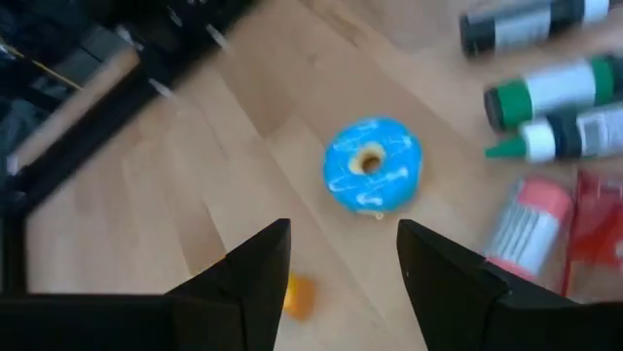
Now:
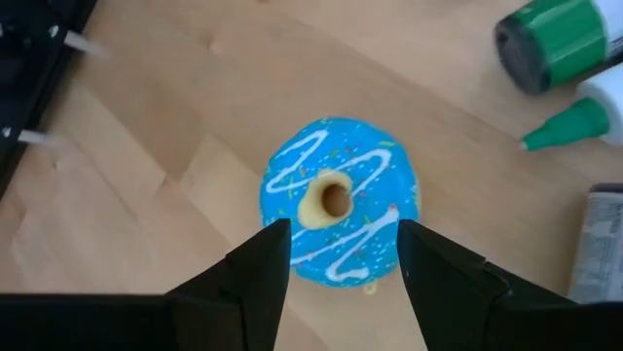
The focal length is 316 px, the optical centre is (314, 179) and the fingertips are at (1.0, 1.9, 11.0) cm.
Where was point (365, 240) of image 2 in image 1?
[386, 183]
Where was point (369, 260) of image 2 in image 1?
[385, 196]
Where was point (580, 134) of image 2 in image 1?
[513, 152]
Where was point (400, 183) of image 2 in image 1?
[412, 156]
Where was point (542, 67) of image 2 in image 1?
[500, 117]
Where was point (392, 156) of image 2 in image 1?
[413, 144]
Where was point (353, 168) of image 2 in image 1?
[389, 145]
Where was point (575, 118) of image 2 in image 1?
[512, 144]
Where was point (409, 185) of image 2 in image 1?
[418, 160]
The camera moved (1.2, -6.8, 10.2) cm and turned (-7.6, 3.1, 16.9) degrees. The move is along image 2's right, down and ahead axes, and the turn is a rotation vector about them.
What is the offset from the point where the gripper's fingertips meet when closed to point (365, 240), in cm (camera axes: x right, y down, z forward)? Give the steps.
Match in image 1: (386, 183)
Lens distortion: small
With the camera's turn undone = (386, 183) rotated by (7.6, -3.1, -16.9) degrees = (361, 123)
Disparity in y = 123 - 240 = -117 px
Pixels from centre = 123 - 179 = -56 px
Depth = (focal length · move down - pixels from centre · move ahead) / disparity = (316 · (-6.8) - (-56) · 10.2) / (-117) = (-2148.8 - (-571.2)) / (-117) = -1577.6 / (-117) = 13.5 cm
Right of the camera = (x - centre x) · depth / focal length = (365 - 314) · 13.5 / 316 = 2.2 cm
Down from the camera = (y - centre y) · depth / focal length = (240 - 179) · 13.5 / 316 = 2.6 cm
From the fingertips = (right, down, depth) - fingertips = (2.2, 2.6, 13.5) - (1.0, 1.9, 11.0) = (1.2, 0.7, 2.5) cm
Between the fingers? no
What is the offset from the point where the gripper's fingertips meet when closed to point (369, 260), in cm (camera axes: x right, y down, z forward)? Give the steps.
Match in image 1: (385, 196)
Lens distortion: small
With the camera's turn undone = (385, 196) rotated by (7.6, -3.1, -16.9) degrees = (364, 136)
Disparity in y = 136 - 260 = -124 px
Pixels from centre = 136 - 179 = -43 px
Depth = (focal length · move down - pixels from centre · move ahead) / disparity = (316 · (-6.8) - (-43) · 10.2) / (-124) = (-2148.8 - (-438.6)) / (-124) = -1710.2 / (-124) = 13.8 cm
Right of the camera = (x - centre x) · depth / focal length = (369 - 314) · 13.8 / 316 = 2.4 cm
Down from the camera = (y - centre y) · depth / focal length = (260 - 179) · 13.8 / 316 = 3.5 cm
From the fingertips = (right, down, depth) - fingertips = (2.4, 3.5, 13.8) - (1.0, 1.9, 11.0) = (1.4, 1.6, 2.8) cm
Between the fingers? no
